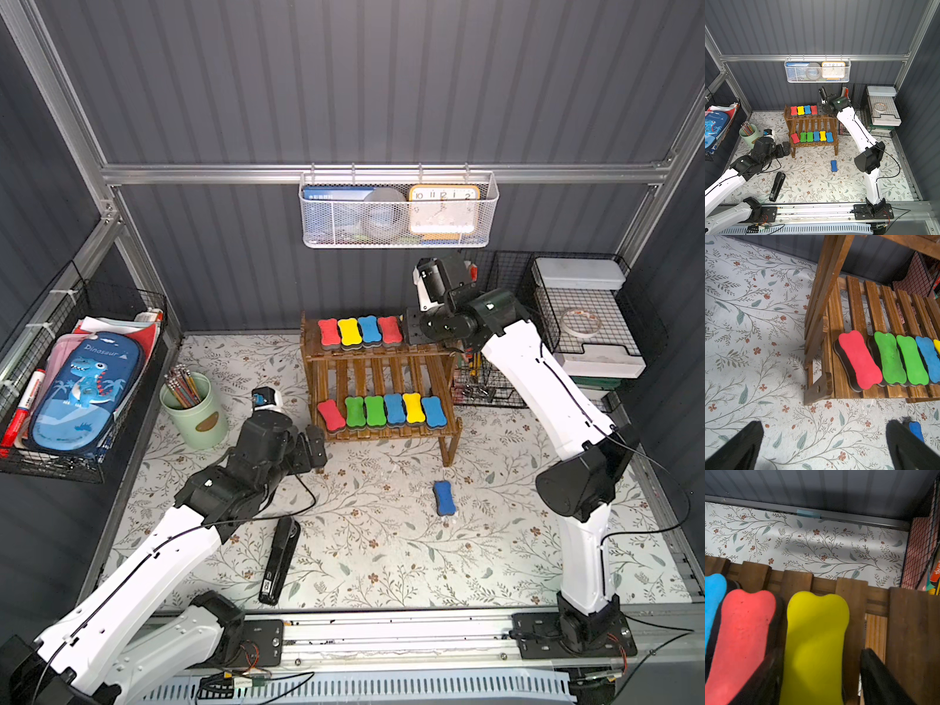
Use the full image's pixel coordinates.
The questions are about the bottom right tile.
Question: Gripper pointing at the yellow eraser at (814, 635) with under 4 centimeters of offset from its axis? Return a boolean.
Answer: True

